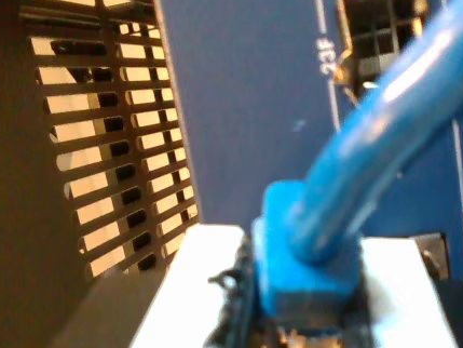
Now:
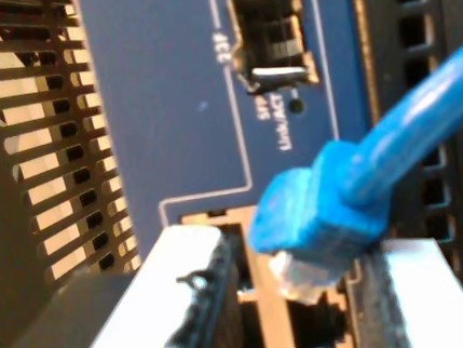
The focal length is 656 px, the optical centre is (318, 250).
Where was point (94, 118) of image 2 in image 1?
[146, 137]
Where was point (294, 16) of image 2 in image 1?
[416, 19]
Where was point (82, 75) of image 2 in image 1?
[135, 93]
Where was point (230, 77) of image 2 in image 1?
[334, 91]
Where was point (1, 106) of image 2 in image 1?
[53, 122]
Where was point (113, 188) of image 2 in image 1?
[161, 208]
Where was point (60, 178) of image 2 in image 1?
[110, 197]
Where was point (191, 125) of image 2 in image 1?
[284, 148]
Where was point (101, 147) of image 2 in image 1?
[151, 166]
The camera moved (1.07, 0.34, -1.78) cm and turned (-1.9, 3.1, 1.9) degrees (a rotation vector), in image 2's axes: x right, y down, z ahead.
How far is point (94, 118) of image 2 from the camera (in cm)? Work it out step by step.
Same point in image 1: (146, 137)
Lens distortion: small
With the camera's turn undone = (146, 137) rotated by (1.9, -3.1, -1.9) degrees = (102, 119)
Shift in x = 102 - 94 = 8 px, too small to triangulate
Depth by eye ~ 44.7 cm
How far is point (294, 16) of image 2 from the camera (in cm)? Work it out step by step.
Same point in image 1: (416, 19)
Lens distortion: small
With the camera's turn undone = (416, 19) rotated by (1.9, -3.1, -1.9) degrees = (373, -7)
Shift in x = 373 - 294 = 79 px
Pixels from centre = 373 - 318 = 55 px
Depth = (focal length * move right - pixels from centre * move ahead) / shift = (656 * 1.07 - 55 * (-1.78)) / 79 = (701.92 - (-97.9)) / 79 = 799.82 / 79 = 10.1 cm
